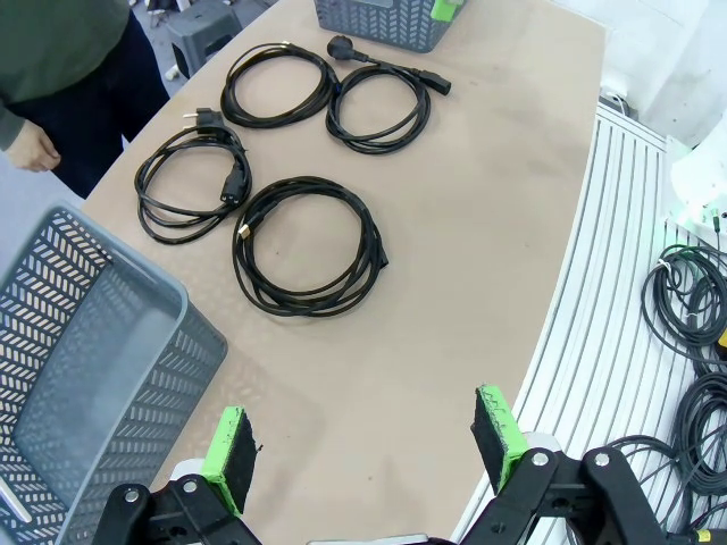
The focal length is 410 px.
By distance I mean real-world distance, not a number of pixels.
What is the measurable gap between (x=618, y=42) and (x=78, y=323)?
153.7cm

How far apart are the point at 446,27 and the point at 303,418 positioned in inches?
24.23

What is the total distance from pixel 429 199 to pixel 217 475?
0.414 m

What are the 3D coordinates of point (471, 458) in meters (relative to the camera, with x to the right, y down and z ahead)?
(0.105, 0.173, 0.359)

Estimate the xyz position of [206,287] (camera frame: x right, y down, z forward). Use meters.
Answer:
(-0.171, 0.011, 0.429)

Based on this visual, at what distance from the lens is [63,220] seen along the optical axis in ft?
1.138

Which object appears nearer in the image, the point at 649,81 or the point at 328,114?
the point at 328,114

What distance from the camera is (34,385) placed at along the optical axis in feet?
1.244

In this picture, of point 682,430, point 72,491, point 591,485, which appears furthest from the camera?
point 682,430

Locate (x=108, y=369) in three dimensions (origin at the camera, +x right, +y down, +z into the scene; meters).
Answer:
(-0.285, 0.103, 0.392)

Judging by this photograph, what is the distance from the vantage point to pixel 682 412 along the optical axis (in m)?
0.477

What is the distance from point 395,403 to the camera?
38.1cm

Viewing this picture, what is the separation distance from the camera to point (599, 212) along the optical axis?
2.045ft

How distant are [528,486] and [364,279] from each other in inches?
13.88

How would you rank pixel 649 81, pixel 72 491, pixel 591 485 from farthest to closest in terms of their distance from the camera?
pixel 649 81, pixel 72 491, pixel 591 485

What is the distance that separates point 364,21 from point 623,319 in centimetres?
62.0

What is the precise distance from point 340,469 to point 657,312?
55.8 cm

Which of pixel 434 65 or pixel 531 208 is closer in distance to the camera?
pixel 531 208

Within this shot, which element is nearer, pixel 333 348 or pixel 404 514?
pixel 404 514

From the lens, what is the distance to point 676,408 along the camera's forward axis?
19.58 inches

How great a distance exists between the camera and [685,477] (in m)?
0.429

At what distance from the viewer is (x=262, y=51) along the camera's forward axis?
1.843 ft

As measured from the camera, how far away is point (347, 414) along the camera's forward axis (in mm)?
378
